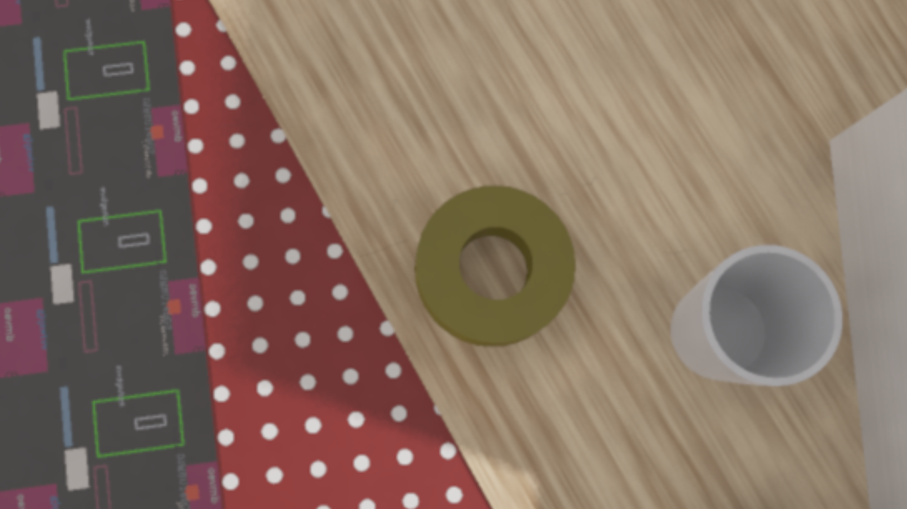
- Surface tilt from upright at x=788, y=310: 6°
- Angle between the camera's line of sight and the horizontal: 78°
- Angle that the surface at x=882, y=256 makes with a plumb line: 0°
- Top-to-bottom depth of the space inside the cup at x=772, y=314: 5.4 centimetres
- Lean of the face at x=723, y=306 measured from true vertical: 90°
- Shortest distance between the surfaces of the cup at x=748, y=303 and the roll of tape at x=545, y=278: 4.7 centimetres
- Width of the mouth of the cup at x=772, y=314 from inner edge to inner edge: 4.9 centimetres
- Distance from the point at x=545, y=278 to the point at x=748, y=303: 9.5 centimetres
